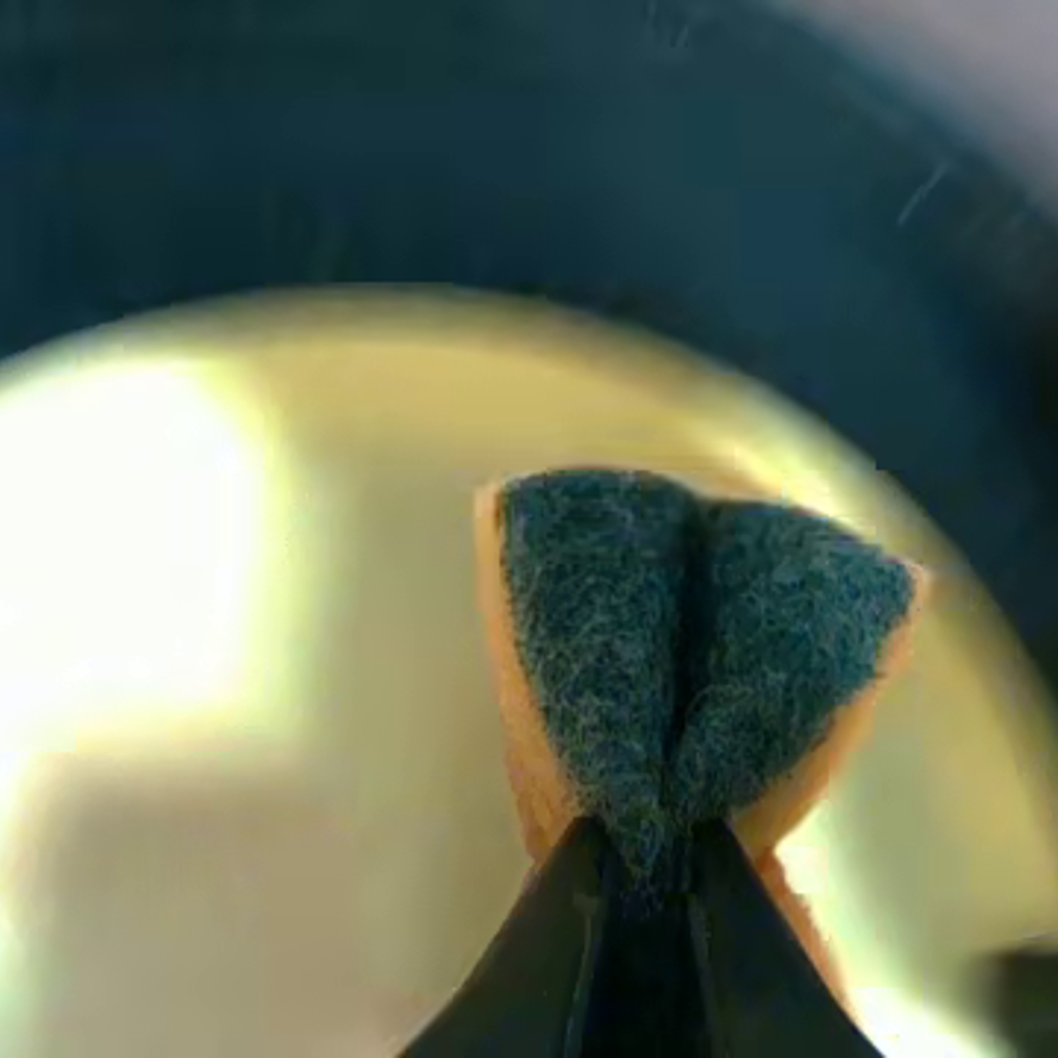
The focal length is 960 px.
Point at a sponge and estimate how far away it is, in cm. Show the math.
Pixel: (695, 618)
Endpoints: (493, 644), (856, 731)
Apparent size = sqrt((856 - 493)^2 + (731 - 644)^2) = 373 px
True size ≈ 3.9 cm
Distance = focal length * true size / apparent size = 960 * 3.9 / 373 = 10.0 cm
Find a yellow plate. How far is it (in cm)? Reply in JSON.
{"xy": [107, 824], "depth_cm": 11.2}
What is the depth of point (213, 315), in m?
0.134
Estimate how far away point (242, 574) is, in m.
0.125
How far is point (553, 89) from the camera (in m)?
0.169
